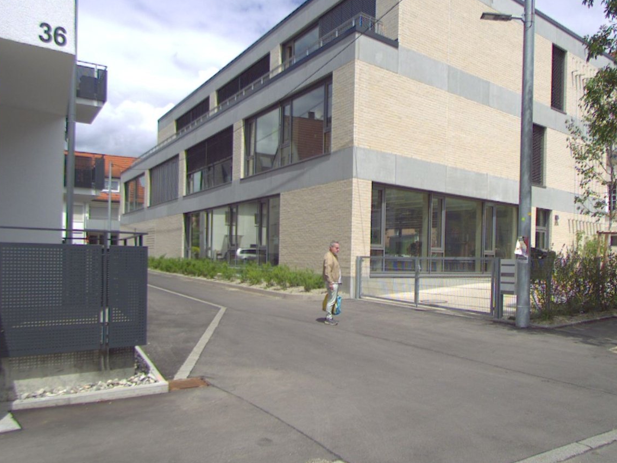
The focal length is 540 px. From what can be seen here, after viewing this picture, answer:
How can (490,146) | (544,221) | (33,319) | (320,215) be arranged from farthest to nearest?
(544,221) → (490,146) → (320,215) → (33,319)

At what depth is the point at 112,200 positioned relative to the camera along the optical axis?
189 feet

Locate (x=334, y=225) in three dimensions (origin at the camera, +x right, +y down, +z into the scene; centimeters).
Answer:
(85, -18, 1749)

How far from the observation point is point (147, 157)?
3943 centimetres

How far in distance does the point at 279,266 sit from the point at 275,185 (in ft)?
11.4

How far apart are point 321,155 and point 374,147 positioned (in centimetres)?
205

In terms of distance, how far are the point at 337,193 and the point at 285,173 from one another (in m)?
3.77

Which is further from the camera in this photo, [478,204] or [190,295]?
[478,204]

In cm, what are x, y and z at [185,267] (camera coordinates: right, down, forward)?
(-585, 164, 2578)

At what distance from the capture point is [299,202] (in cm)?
1964

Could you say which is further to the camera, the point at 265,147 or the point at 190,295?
the point at 265,147

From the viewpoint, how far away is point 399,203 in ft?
79.7

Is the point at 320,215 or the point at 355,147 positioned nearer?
the point at 355,147

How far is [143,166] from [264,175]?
21084mm

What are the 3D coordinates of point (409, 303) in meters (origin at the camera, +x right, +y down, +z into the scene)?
(2.75, 1.89, 14.58)

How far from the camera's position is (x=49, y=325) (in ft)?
16.8

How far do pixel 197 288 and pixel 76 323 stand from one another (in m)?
14.7

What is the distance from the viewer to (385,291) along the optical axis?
17.3 metres

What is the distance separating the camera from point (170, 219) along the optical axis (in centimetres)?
3377

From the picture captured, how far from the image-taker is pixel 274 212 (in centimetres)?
2234

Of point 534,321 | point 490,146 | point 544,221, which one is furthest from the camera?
point 544,221

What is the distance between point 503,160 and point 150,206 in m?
25.2

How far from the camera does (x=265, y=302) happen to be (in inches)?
595
